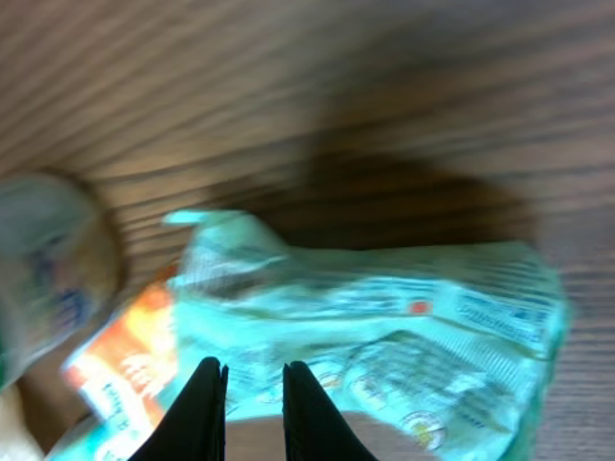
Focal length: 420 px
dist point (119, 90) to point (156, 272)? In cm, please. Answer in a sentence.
Point (156, 272) lies at a distance from point (119, 90) of about 7.3 centimeters.

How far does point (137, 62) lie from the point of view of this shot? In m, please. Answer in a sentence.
In camera coordinates, point (137, 62) has a depth of 0.136 meters.

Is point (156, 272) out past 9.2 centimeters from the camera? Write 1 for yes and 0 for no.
1

